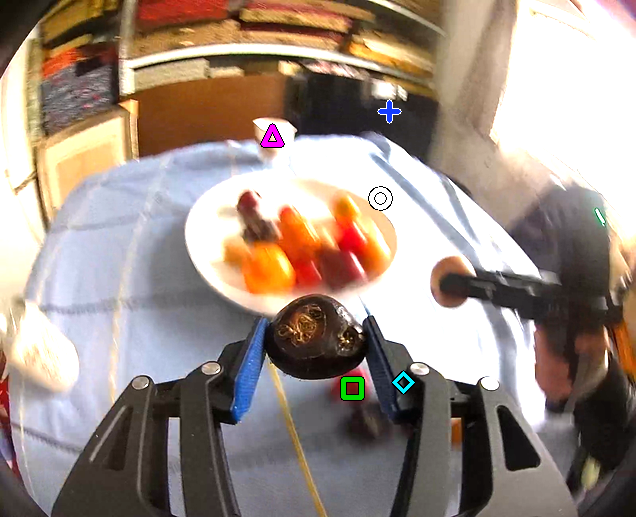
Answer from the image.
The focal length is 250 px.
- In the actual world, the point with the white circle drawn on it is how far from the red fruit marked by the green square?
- Approx. 354 mm.
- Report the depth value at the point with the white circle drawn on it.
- Approx. 434 mm.
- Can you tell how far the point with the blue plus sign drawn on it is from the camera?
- Approx. 1217 mm.
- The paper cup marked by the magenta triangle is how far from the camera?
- Approx. 422 mm.
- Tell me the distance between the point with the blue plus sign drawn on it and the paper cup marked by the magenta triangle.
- Approx. 1158 mm.
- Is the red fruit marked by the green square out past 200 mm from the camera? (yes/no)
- No.
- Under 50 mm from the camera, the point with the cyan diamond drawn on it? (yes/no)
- No.
